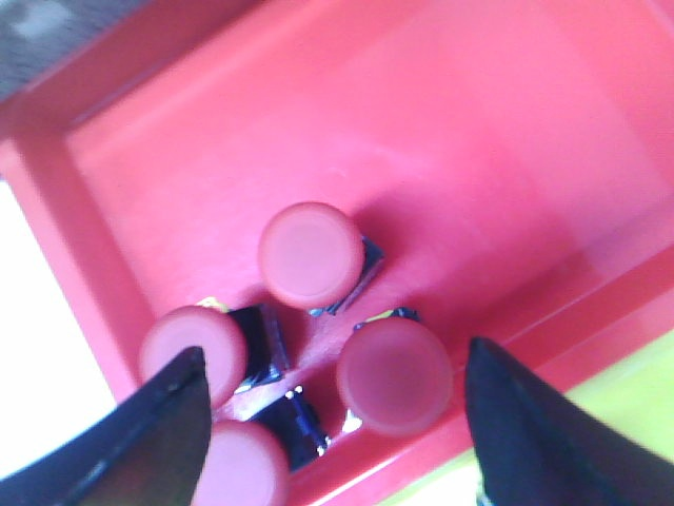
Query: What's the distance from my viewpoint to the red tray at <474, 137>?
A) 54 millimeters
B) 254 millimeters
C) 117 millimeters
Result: B
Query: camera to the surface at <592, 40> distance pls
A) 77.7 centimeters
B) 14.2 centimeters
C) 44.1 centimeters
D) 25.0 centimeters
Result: D
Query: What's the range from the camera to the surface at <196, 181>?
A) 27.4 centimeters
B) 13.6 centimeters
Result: A
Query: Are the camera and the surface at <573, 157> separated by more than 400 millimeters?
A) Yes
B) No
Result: B
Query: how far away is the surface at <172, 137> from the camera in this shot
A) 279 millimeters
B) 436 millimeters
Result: A
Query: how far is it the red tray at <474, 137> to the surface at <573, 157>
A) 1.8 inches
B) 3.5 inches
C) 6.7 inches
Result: A
